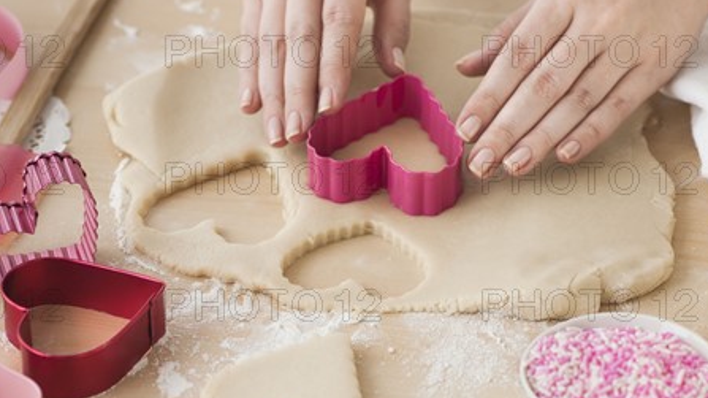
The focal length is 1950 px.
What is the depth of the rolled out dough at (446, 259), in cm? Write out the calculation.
Edges: (110, 191), (676, 188)
Physical size parallel to the image plane ≈ 28.3 cm
Size in pixels = √((676 - 110)² + (191 - 188)²) = 566 px
Depth = focal length · physical size / size in pixels = 1950 · 28.3 / 566 = 97.5 cm
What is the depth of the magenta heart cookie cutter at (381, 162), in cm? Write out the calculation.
Edges: (306, 146), (463, 146)
Physical size parallel to the image plane ≈ 8.1 cm
Size in pixels = 463 - 306 = 157 px
Depth = focal length · physical size / size in pixels = 1950 · 8.1 / 157 = 100.6 cm
